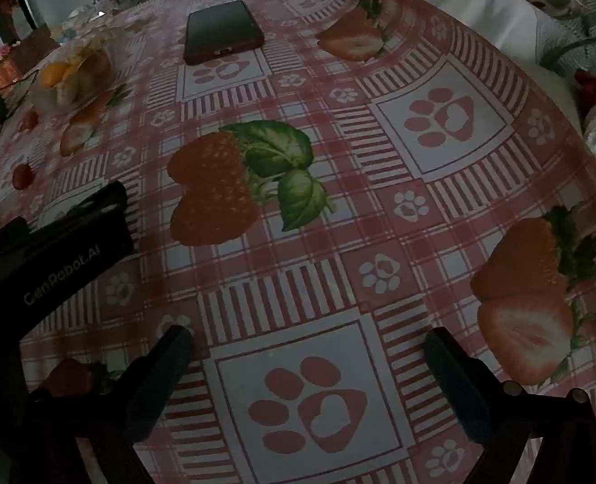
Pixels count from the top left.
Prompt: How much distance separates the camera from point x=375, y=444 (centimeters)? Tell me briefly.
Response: Relative to the camera, point x=375, y=444 sits at a depth of 9.0 centimeters.

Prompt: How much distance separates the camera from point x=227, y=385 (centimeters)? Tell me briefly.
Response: Relative to the camera, point x=227, y=385 sits at a depth of 10.3 centimeters.

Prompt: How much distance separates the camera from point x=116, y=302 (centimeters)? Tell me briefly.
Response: Relative to the camera, point x=116, y=302 sits at a depth of 11.7 centimeters.

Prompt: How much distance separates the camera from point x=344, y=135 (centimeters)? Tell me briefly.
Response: Relative to the camera, point x=344, y=135 sits at a depth of 15.3 centimeters.

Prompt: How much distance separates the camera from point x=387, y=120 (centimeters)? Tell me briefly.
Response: Relative to the camera, point x=387, y=120 sits at a depth of 15.6 centimeters.

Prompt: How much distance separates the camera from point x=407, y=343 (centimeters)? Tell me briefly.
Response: Relative to the camera, point x=407, y=343 sits at a depth of 10.7 centimeters.

